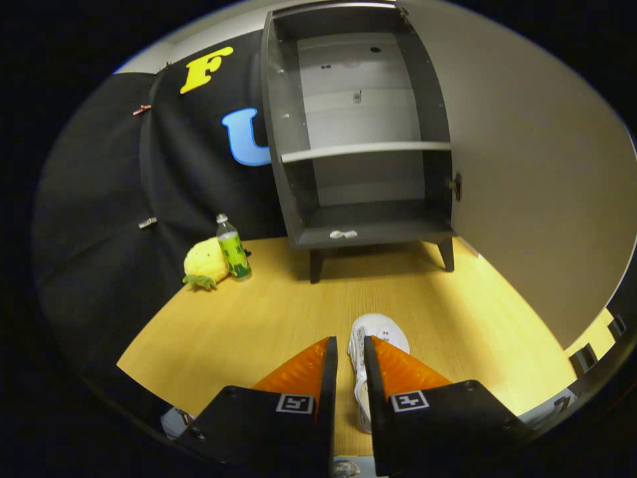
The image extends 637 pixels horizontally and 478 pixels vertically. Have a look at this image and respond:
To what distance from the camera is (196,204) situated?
2.695ft

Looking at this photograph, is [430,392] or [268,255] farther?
[268,255]

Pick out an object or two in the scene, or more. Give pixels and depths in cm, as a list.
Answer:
- green-labelled bottle (232, 248): 53.6 cm
- light shelf (366, 149): 36.1 cm
- yellow plush toy (206, 263): 54.8 cm
- white shoe (379, 328): 27.8 cm
- dark grey shoe cabinet (290, 166): 43.2 cm

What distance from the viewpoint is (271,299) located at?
0.476 m

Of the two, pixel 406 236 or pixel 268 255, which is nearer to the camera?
pixel 406 236

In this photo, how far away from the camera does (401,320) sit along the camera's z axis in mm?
342

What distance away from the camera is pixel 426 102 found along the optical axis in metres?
0.389

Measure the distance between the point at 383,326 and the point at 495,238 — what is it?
0.214 meters

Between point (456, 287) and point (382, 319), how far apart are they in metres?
0.214

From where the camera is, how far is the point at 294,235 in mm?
441

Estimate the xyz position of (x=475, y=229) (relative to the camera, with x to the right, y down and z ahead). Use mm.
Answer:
(238, -20, 271)

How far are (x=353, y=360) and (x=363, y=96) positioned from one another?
724 mm

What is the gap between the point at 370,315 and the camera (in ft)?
1.034

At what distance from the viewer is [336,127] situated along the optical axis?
562 millimetres

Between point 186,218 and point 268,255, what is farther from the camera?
point 186,218

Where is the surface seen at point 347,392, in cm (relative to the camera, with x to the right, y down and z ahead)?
(3.0, 24.1, 22.5)

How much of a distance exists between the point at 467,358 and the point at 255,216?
0.823 metres

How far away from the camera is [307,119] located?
55.9cm
